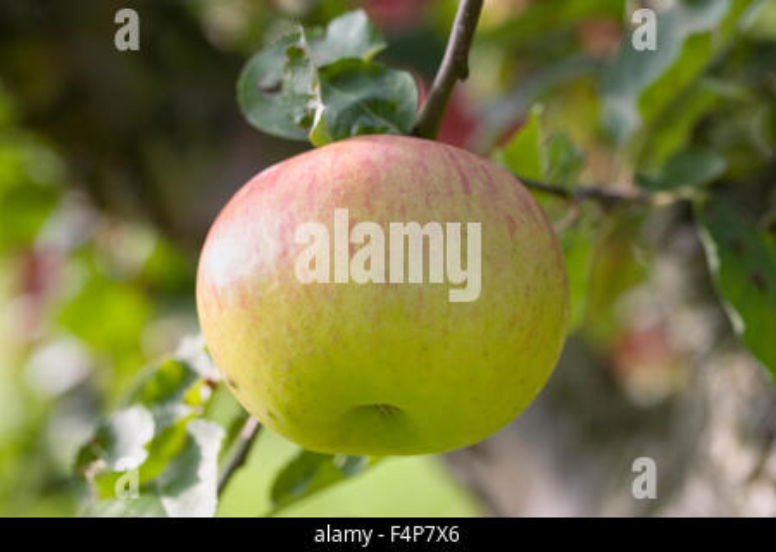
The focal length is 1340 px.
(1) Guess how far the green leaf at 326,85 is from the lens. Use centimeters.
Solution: The depth is 33.8 centimetres.
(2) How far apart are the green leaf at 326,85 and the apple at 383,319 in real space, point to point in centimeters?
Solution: The distance is about 7.9 centimetres.
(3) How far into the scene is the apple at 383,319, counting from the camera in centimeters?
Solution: Somewhere near 28.6 centimetres.
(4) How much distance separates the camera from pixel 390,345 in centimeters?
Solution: About 28.7 centimetres from the camera.
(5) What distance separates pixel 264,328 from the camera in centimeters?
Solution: 29.4 centimetres from the camera.
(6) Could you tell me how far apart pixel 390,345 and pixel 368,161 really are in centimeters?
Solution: roughly 4.3 centimetres
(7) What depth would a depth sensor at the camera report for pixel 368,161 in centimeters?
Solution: 30.1 centimetres, roughly.
